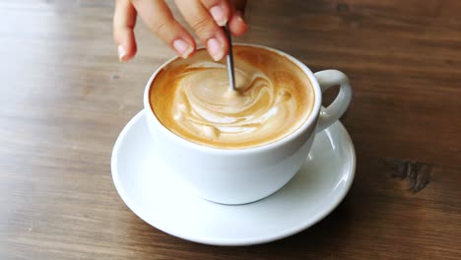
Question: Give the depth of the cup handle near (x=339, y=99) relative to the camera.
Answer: It's about 50.5 cm away.

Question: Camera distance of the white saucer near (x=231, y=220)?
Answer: Close to 47.8 cm.

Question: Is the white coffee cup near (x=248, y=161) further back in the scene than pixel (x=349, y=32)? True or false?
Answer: false

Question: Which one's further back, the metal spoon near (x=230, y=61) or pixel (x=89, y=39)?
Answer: Pixel (x=89, y=39), by depth.

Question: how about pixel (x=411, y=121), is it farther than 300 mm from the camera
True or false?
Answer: true

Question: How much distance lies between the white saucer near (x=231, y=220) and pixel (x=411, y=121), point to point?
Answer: Around 16.1 cm, point to point.

